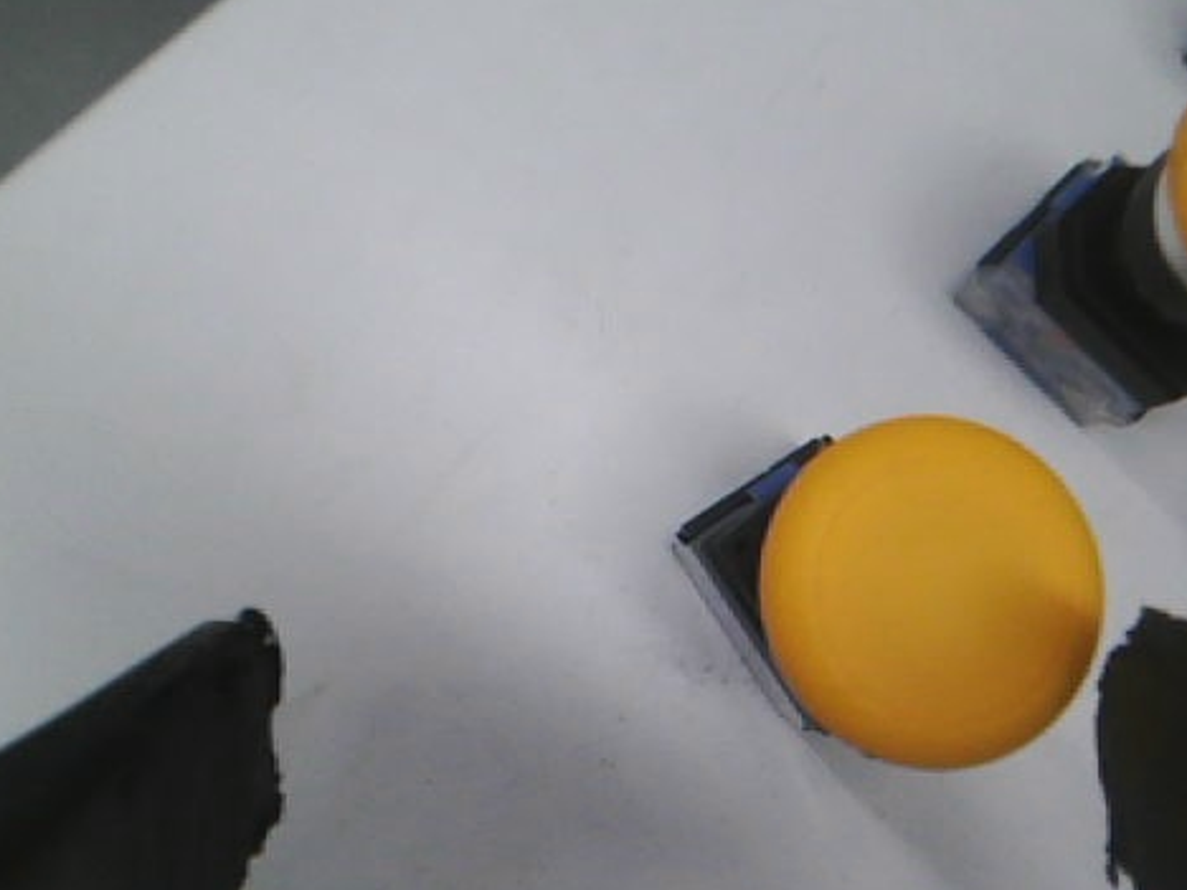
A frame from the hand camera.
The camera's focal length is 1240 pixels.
Planning a pinch grasp: is the yellow button narrower than the 80 millimetres finger gap? Return a boolean.

True

So how far away from us is the yellow button in this picture? Spell it out.

One hundred thirty-five millimetres

